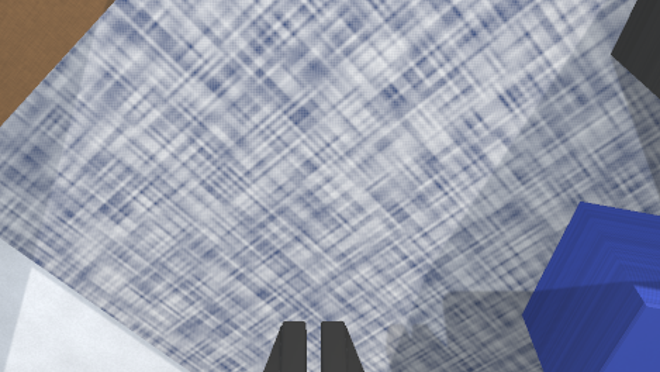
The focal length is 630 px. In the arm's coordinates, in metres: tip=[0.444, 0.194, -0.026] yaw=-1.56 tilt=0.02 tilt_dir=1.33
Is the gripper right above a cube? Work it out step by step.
Cube: pixel (659, 327)
Spot straight below the gripper: (316, 173)
Error right in the picture ~ 0.083 m
Error up in the picture ~ -0.016 m
Picture right, in the arm's axes = (cos(yaw), sin(yaw)) = (cos(-1.56), sin(-1.56)) = (0.011, -1.000)
Picture up, in the arm's axes = (-sin(yaw), cos(yaw)) = (1.000, 0.011)
Move = error right * picture right + error up * picture up = 0.083 * (0.011, -1.000) + (-0.016) * (1.000, 0.011) = (-0.015, -0.083) m
Goal = tip + move = (0.444, 0.194) + (-0.015, -0.083) = (0.429, 0.111) m
Distance to move = sqrt((-0.015)**2 + (-0.083)**2) = 0.084 m
Lined up (within 0.02 m)? 0.084 >= 0.02, so no
